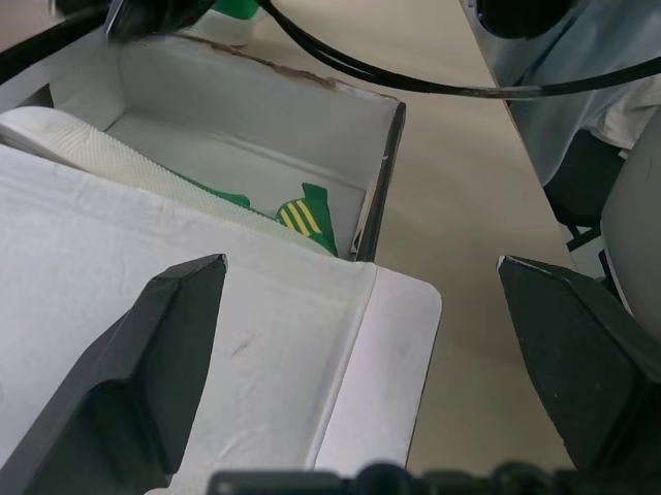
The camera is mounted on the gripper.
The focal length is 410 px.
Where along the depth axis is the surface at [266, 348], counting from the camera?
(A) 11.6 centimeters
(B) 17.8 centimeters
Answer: A
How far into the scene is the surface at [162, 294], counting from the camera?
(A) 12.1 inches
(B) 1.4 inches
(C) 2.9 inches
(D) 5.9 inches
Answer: C
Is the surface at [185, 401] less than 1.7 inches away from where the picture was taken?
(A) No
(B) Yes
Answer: A
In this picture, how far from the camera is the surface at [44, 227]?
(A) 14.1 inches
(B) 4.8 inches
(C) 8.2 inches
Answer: B
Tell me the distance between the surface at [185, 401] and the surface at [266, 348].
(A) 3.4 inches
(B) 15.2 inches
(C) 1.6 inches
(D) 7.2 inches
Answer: C
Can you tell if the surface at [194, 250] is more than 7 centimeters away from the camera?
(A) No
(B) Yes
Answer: B
